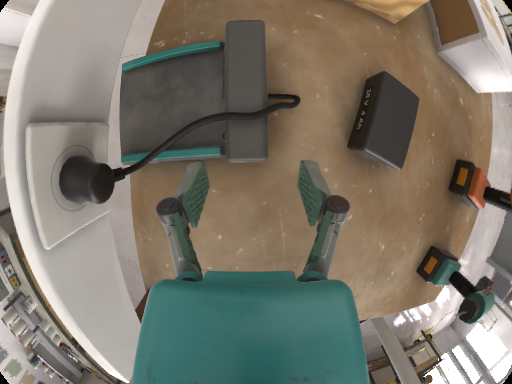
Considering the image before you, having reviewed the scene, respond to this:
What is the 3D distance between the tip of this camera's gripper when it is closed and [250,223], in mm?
140

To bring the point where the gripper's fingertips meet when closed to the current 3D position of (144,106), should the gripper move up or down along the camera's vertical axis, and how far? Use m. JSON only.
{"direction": "up", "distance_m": 0.100}

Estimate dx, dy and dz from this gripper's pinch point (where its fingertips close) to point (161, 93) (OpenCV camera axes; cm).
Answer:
(-11.4, -11.3, 5.4)

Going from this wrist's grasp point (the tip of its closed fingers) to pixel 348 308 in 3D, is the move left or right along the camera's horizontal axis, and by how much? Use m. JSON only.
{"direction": "right", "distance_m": 0.030}

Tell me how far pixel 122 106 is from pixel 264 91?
19.4 centimetres

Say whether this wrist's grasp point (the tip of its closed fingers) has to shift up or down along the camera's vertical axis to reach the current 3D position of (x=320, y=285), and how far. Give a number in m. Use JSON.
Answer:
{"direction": "down", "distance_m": 0.038}

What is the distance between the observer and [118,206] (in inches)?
46.43

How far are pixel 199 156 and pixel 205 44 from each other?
5.39 inches

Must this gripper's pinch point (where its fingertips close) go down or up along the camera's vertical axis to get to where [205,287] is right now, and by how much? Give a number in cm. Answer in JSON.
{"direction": "down", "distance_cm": 3.8}

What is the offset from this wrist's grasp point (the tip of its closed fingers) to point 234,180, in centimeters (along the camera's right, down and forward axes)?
(-2.6, -0.7, 11.3)

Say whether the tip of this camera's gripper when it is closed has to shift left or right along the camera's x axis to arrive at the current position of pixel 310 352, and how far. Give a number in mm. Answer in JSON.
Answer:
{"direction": "right", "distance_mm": 17}

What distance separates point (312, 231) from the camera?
26.9cm

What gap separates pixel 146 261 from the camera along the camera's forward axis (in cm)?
28.9

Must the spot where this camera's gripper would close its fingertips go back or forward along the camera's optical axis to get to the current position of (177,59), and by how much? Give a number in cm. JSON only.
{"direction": "forward", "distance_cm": 4.2}

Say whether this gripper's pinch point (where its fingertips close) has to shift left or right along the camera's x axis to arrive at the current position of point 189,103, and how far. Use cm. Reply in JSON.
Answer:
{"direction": "left", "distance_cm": 7.5}

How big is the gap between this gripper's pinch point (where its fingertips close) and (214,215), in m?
0.14

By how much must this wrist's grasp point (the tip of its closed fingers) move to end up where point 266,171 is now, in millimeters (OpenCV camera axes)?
(16, -19, 110)

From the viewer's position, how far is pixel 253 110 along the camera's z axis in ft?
0.51

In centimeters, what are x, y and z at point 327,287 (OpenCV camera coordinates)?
(2.2, 3.0, 5.1)

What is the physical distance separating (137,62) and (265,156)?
0.21 metres
